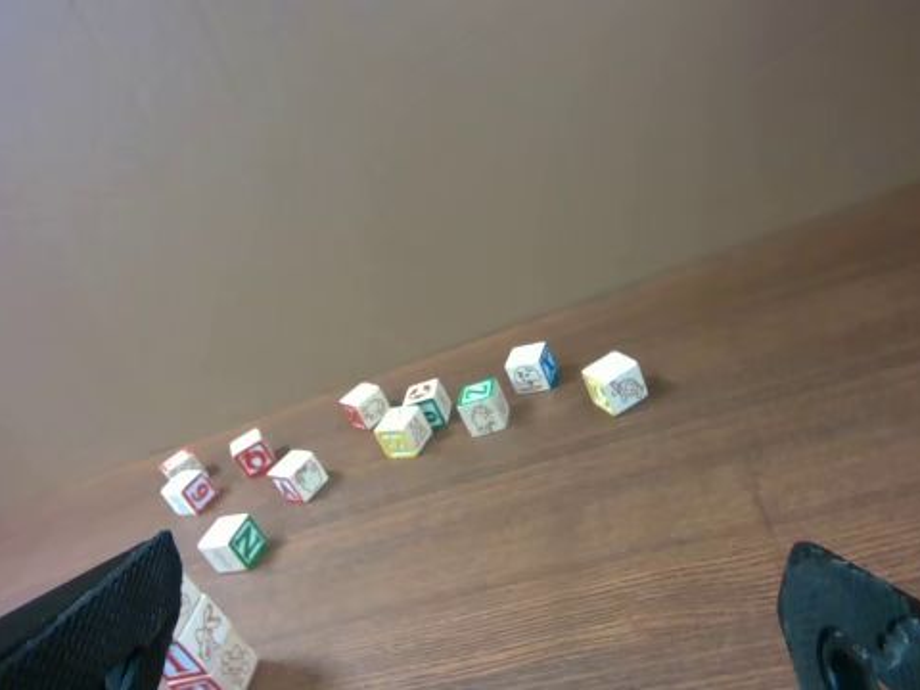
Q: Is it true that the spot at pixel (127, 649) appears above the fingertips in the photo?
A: no
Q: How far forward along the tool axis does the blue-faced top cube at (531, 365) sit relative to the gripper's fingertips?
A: approximately 37.3 centimeters
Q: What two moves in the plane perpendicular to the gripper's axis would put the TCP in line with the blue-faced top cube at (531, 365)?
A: 3.8 centimeters to the right; 15.1 centimeters down
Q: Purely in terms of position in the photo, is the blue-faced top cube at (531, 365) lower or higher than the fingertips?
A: higher
